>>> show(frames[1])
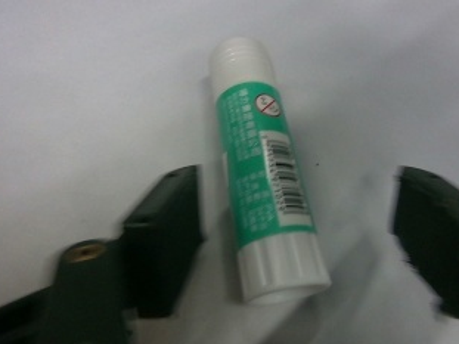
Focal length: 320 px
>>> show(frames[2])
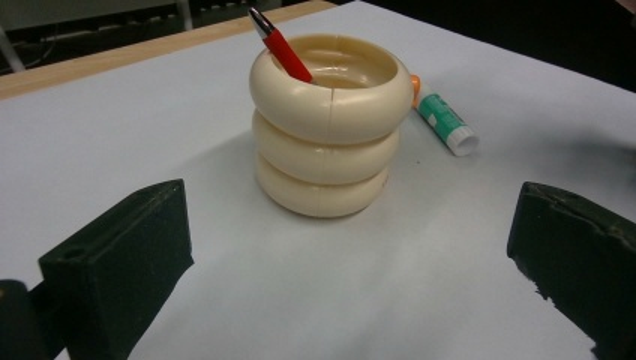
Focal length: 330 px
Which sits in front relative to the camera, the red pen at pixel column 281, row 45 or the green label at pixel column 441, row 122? Comparing the red pen at pixel column 281, row 45 and the green label at pixel column 441, row 122, the smaller distance from the camera belongs to the red pen.
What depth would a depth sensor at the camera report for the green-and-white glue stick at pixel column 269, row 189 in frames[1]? The z-distance from the camera to the green-and-white glue stick at pixel column 269, row 189 in frames[1] is 9.4 centimeters.
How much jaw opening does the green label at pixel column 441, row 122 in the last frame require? The width of the green label at pixel column 441, row 122 in the last frame is 2.2 centimeters.
